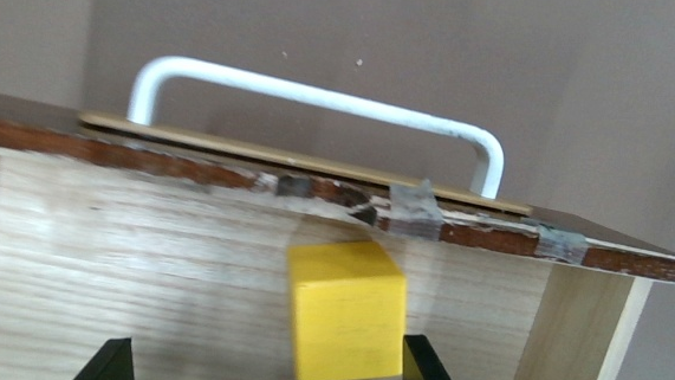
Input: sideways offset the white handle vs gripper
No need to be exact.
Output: 2 inches to the left
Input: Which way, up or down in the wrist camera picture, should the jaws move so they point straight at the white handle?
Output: up
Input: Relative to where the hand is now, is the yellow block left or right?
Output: right
